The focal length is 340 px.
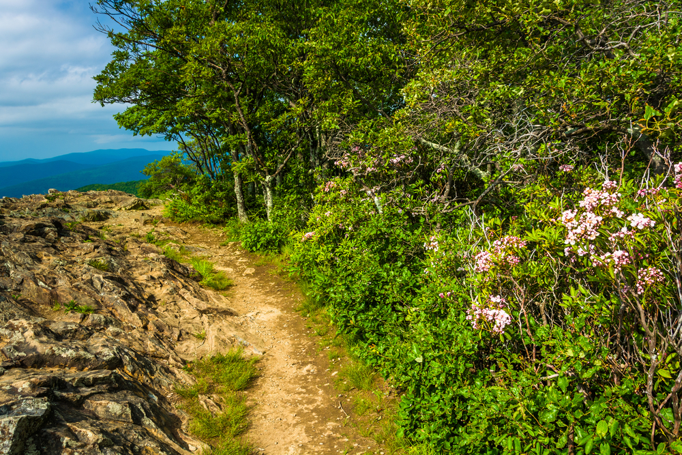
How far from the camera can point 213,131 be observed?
60.4 feet

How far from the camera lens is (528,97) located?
6.21 meters

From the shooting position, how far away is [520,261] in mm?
3814

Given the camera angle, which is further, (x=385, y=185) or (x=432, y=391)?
(x=385, y=185)

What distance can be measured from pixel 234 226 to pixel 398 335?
10.5 m

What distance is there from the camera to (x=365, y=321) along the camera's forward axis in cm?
553

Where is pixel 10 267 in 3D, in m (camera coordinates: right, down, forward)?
(-5.61, 0.68, 5.75)

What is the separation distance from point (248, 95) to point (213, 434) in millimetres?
12998

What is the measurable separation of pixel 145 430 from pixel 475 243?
172 inches

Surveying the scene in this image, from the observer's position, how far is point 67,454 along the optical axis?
2818mm

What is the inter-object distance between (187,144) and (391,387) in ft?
67.5

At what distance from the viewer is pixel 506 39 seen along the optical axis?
23.9 ft

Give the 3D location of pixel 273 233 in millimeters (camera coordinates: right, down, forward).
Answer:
(-2350, 213, 11742)

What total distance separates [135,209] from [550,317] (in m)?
17.4

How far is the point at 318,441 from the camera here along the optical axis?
14.7 ft

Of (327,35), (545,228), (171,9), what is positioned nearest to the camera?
(545,228)

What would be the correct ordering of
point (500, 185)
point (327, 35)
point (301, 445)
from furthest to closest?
1. point (327, 35)
2. point (500, 185)
3. point (301, 445)

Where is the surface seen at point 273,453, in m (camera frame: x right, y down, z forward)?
(-0.85, 2.85, 4.26)

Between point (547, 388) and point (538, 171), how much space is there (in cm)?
424

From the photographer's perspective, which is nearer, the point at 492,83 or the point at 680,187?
the point at 680,187

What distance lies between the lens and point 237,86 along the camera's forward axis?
46.9ft

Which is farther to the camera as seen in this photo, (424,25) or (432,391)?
(424,25)

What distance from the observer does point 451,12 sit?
19.9 feet
